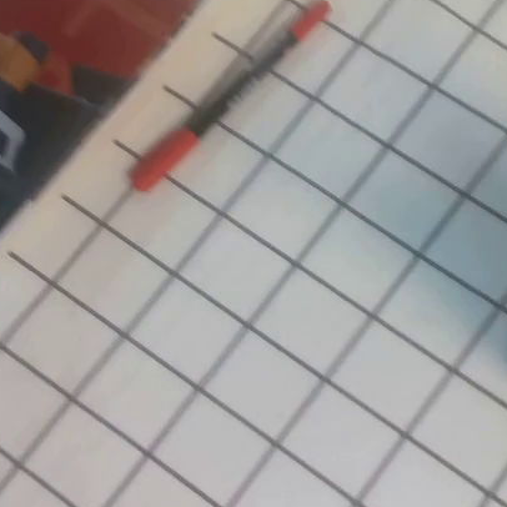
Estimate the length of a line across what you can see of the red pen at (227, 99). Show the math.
True span ≈ 14.3 cm
Edge pixels: (133, 185), (330, 7)
Span in the image = √((330 − 133)² + (185 − 7)²) = 266 px
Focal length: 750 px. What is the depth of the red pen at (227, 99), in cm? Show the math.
Depth = focal length × true span / span in the image = 750 × 14.3 / 266 = 40.3 cm
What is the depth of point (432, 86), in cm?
40.0
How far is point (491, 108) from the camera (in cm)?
39.6
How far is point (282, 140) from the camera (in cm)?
40.1
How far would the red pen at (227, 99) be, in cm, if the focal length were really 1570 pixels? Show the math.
Depth = focal length × true span / span in the image = 1570 × 14.3 / 266 = 84.4 cm
